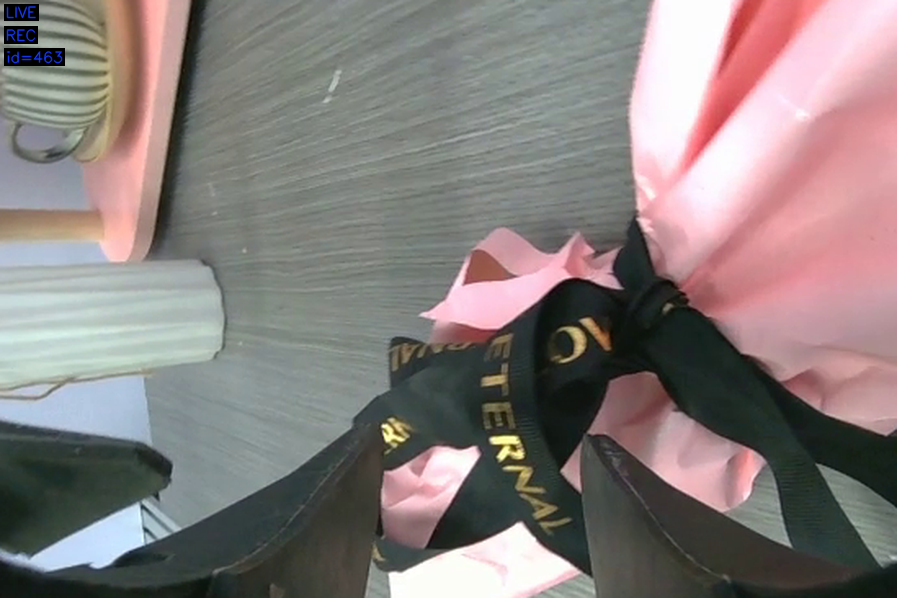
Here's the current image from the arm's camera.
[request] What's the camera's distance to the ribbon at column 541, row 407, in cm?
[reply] Around 15.8 cm.
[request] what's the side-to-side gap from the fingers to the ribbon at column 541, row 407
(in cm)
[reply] About 1.5 cm right.
